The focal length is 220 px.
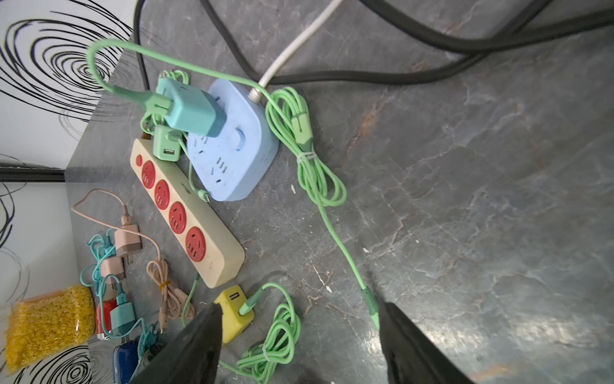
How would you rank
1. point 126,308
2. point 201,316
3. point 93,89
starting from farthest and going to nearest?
1. point 93,89
2. point 126,308
3. point 201,316

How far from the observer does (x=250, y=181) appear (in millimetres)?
215

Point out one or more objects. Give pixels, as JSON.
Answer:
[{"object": "green cable", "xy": [319, 180]}]

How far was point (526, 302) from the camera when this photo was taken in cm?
12.2

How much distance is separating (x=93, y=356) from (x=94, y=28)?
71.7 centimetres

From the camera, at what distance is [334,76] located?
0.551ft

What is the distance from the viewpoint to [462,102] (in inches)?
5.32

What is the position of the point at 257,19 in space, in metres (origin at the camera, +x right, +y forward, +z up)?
(-0.045, 0.226, 0.168)

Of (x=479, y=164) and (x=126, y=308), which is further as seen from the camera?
(x=126, y=308)

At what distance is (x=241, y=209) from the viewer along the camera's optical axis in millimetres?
245

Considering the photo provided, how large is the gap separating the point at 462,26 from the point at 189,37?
314 millimetres

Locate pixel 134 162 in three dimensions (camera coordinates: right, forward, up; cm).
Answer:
(-25.3, 32.9, 4.1)

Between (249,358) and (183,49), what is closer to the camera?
(249,358)

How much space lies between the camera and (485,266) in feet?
0.430

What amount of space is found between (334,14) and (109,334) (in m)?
0.574

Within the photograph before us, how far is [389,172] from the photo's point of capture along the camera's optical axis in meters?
0.160

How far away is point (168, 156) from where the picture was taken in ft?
0.925

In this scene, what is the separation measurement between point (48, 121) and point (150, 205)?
46.3 centimetres
